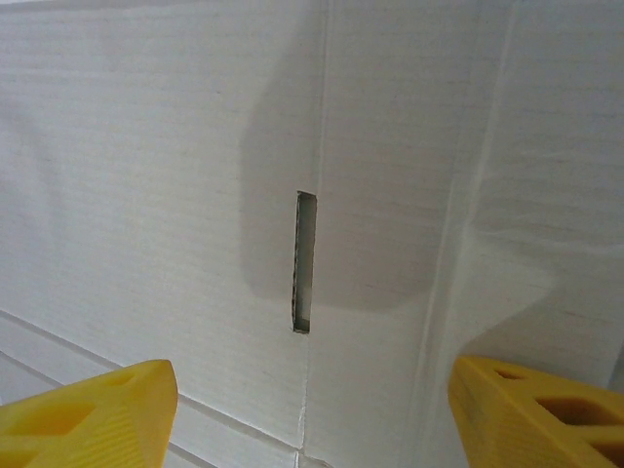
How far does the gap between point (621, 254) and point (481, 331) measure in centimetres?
3.1

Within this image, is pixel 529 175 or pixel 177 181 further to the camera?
pixel 177 181

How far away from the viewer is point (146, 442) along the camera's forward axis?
78 millimetres

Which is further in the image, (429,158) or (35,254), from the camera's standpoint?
(35,254)

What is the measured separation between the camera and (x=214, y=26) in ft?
0.311

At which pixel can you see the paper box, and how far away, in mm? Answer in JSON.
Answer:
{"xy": [156, 146], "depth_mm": 115}

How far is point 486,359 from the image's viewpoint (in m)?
0.085

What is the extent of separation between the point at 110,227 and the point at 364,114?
99 mm

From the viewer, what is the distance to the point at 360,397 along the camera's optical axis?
0.356 feet

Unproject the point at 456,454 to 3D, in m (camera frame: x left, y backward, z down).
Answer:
(-0.039, -0.100, 0.058)

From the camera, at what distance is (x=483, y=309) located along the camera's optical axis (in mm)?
86

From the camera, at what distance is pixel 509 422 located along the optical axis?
68mm

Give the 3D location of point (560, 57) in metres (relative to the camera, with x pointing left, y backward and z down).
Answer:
(-0.045, -0.068, -0.032)

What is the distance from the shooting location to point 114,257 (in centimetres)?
13.9

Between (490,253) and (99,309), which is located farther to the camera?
(99,309)

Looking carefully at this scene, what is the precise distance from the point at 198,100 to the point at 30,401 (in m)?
0.078

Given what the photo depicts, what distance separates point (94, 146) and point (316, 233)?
0.274 feet

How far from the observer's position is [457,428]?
0.098 m
